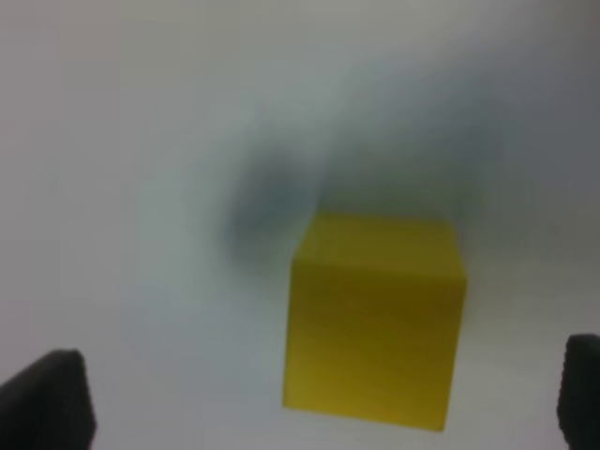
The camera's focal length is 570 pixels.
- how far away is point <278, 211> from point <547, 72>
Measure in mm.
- The distance is about 80 mm.
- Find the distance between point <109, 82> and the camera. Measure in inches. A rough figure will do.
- Around 6 in.
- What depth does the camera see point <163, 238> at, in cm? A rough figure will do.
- Around 17 cm.
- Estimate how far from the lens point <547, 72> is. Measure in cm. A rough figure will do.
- About 15 cm from the camera.
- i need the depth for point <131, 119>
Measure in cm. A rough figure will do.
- It's about 16 cm away.
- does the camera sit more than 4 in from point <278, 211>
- Yes.
